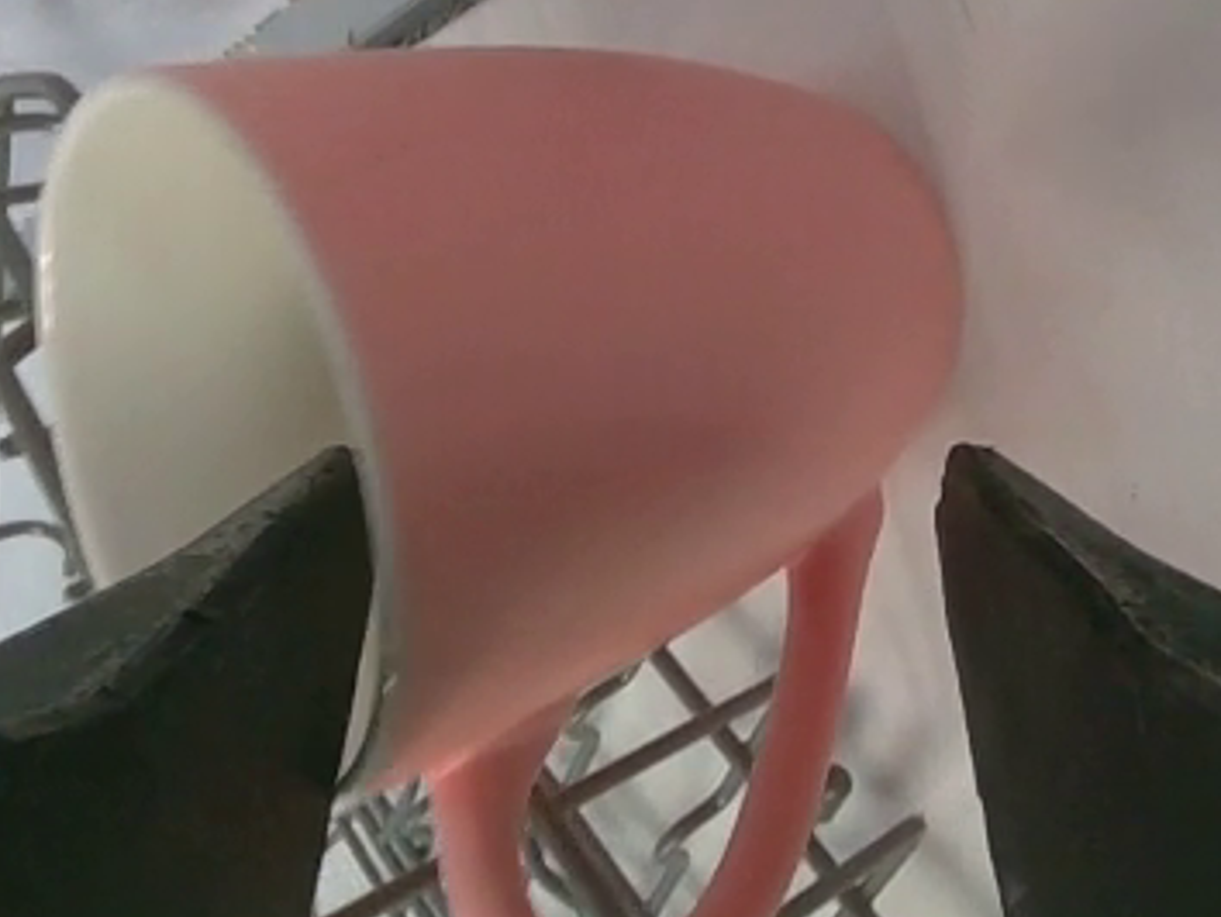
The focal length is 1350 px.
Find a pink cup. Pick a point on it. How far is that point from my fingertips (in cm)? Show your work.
Where the fingertips would meet: pixel (663, 452), depth ≈ 14.9 cm
Pink cup: pixel (619, 308), depth ≈ 13.4 cm
Ahead = object depth - fingertip depth = 13.4 - 14.9 = -1.5 cm
Right of the fingertips ≈ -0.4 cm
Down from the fingertips ≈ -1.6 cm
Total distance = √(ahead² + right² + down²) = √((-1.5)² + (-0.4)² + (-1.6)²) = 2.2 cm
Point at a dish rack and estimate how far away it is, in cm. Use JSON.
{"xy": [643, 739], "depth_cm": 25.7}
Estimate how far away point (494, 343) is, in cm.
12.3
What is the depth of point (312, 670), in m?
0.12
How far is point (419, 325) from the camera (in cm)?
11.9
